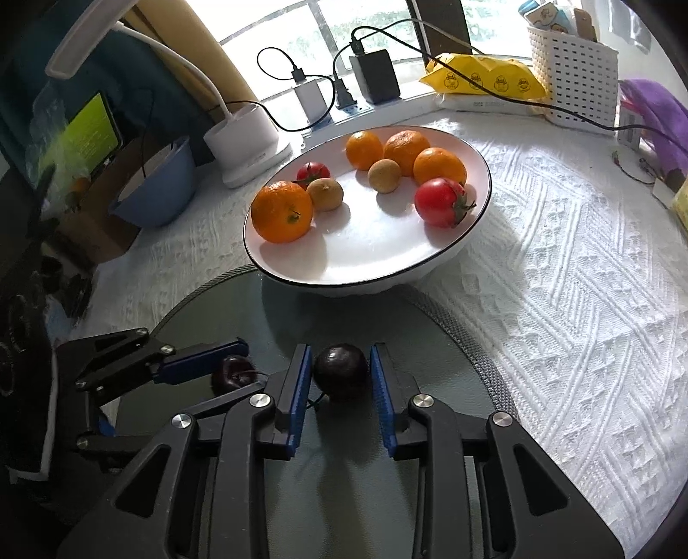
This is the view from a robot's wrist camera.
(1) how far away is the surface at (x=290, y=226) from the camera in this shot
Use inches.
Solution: 6.8 in.
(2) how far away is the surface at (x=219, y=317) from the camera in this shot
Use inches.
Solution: 7.3 in.
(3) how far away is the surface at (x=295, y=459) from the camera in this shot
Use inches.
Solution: 4.4 in.
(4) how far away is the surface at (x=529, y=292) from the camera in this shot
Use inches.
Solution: 4.7 in.
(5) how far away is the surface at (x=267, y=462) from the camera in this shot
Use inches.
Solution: 4.5 in.
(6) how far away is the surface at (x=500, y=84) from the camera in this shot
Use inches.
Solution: 7.2 in.
